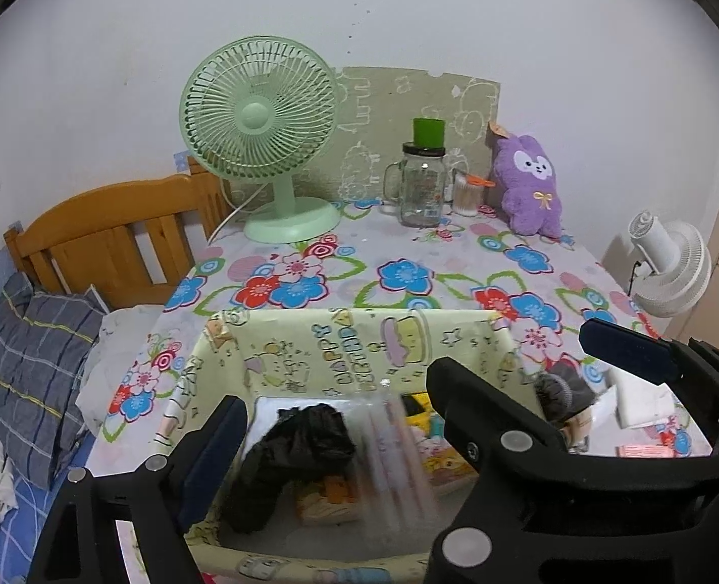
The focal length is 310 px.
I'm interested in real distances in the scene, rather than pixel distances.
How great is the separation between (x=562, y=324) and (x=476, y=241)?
8.40 inches

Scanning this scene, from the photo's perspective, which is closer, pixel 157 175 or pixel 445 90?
pixel 445 90

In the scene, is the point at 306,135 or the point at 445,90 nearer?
the point at 306,135

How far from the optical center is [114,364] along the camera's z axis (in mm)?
367

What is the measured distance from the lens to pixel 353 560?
141mm

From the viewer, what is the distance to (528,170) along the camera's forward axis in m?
0.498

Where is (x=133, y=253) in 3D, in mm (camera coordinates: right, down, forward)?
(-589, -114, 652)

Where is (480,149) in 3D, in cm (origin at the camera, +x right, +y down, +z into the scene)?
(25.7, -30.6, 57.7)

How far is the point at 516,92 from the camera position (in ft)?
1.616

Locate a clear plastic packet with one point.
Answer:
[396, 463]

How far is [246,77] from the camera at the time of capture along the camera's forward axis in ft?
0.989

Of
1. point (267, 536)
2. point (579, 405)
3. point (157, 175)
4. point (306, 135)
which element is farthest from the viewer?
point (157, 175)

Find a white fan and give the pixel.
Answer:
(668,261)

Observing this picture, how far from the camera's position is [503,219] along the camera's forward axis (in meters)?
0.576

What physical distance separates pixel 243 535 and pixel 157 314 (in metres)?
0.434

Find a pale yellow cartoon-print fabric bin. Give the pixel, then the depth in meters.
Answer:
[350,347], 0.206 meters

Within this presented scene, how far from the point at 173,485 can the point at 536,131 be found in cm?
77.1

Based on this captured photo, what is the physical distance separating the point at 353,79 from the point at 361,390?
0.555 metres

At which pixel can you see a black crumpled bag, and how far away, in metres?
[300,443], 0.159 metres

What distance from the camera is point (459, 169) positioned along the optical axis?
60.5cm

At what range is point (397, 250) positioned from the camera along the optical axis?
463mm
